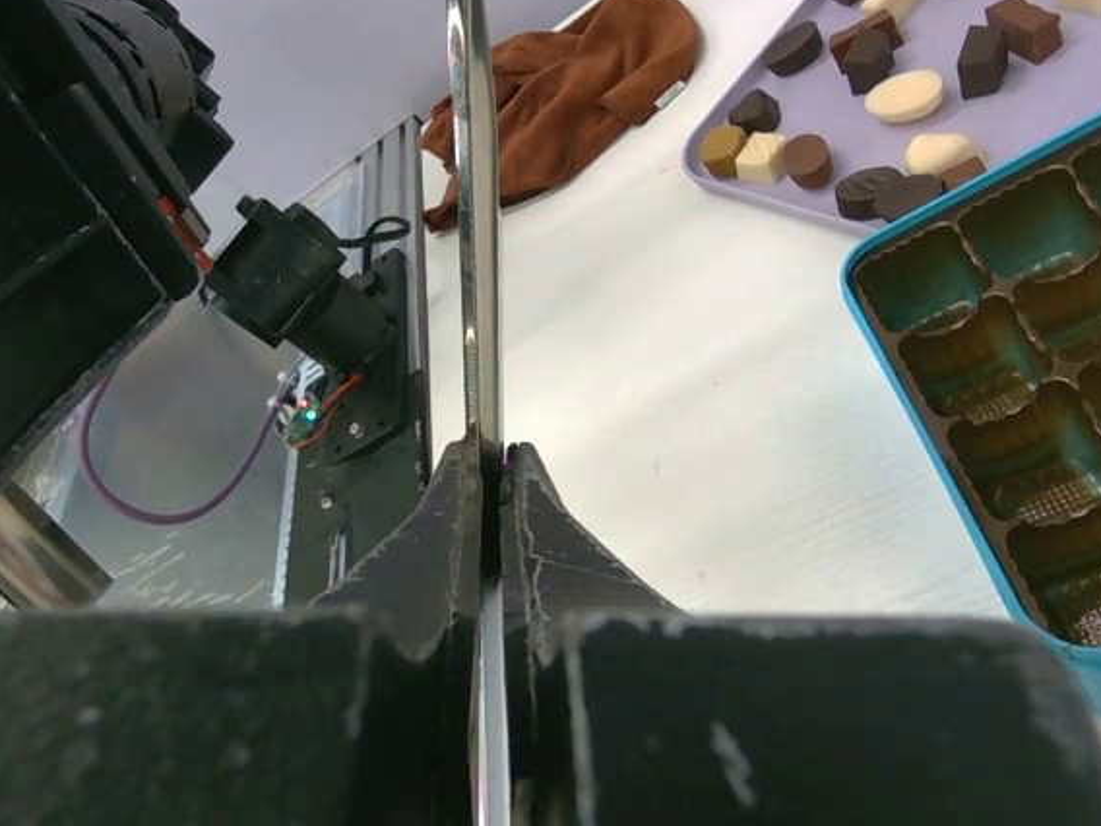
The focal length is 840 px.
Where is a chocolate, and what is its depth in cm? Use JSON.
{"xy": [983, 55], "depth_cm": 40.3}
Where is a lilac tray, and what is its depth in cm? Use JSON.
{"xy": [1080, 88], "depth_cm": 38.4}
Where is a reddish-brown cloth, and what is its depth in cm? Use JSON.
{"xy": [584, 78], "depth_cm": 62.6}
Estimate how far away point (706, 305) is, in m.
0.460
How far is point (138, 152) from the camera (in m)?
0.187
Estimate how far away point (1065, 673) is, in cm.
3.4
